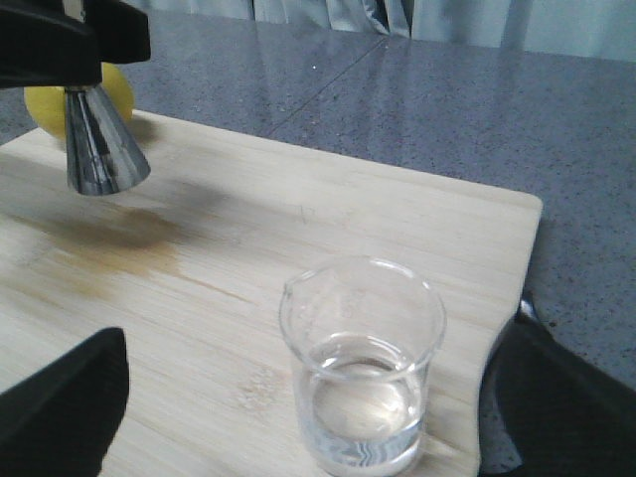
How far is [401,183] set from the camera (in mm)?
311

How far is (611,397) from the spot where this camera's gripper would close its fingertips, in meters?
0.059

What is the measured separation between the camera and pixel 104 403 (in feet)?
0.334

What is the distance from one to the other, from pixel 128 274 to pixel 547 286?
0.216m

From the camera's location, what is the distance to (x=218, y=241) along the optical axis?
0.267m

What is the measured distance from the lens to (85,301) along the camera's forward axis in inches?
9.11

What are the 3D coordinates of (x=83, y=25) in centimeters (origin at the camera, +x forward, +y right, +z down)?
(19.2, -9.3, -7.9)

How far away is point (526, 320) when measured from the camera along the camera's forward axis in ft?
0.737

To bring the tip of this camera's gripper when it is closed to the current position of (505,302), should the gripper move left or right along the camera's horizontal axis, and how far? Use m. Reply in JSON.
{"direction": "right", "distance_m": 0.083}

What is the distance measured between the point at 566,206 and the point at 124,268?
0.888 feet

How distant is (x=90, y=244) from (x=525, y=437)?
0.778 feet

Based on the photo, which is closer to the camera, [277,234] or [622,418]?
[622,418]

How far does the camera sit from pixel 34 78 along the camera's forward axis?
0.194 meters

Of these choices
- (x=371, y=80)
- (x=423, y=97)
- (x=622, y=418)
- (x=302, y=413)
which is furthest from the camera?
(x=371, y=80)

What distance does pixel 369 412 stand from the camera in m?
0.181

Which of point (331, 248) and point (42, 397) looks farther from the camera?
point (331, 248)

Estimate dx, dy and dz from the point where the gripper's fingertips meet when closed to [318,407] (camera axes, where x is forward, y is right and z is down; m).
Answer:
(0.066, -0.002, 0.036)

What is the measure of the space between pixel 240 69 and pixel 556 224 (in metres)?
0.373

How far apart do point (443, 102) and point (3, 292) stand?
14.73 inches

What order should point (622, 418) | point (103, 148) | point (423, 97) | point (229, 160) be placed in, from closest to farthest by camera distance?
point (622, 418)
point (103, 148)
point (229, 160)
point (423, 97)

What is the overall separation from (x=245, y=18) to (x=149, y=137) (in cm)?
40.3

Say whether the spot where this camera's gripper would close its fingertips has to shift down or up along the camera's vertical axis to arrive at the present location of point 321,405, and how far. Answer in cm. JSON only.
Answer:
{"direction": "down", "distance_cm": 3.5}

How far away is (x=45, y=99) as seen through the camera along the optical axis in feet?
1.036

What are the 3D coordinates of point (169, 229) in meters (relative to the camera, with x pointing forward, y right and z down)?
(0.279, -0.087, 0.001)

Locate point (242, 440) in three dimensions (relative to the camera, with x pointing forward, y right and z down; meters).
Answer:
(0.173, -0.028, 0.075)

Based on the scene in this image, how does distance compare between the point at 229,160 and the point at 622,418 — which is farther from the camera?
the point at 229,160

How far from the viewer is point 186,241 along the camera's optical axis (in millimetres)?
268
